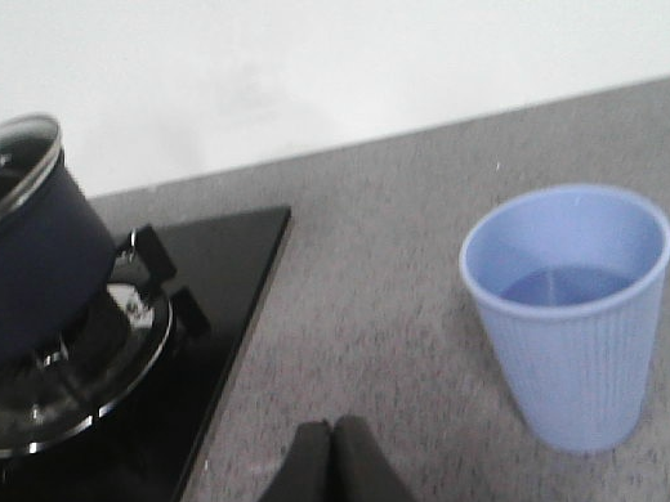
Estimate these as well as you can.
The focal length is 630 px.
**Question:** Could a parallel gripper set to 2 in close around the light-blue ribbed cup near (563, 264)? (Y/N)
**Answer:** N

**Question:** What is the length of the light-blue ribbed cup near (563, 264) at its widest or tallest, whichever is longer? [inches] A rough figure will do.
**Answer:** 5 in

